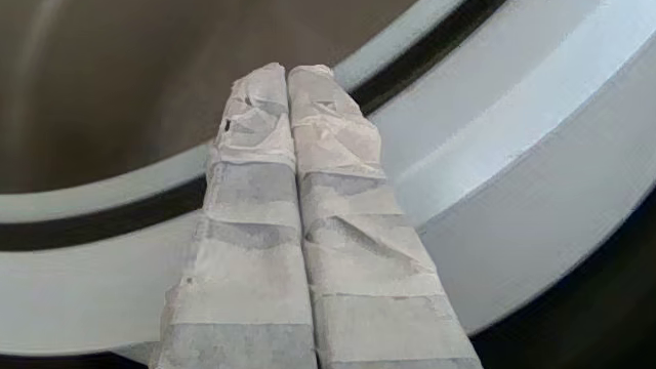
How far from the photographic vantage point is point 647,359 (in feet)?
0.668

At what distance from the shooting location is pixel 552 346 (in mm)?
214

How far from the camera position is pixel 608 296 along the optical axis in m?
0.214

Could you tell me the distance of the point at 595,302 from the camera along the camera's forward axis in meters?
0.215

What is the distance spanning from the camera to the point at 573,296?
0.217 metres
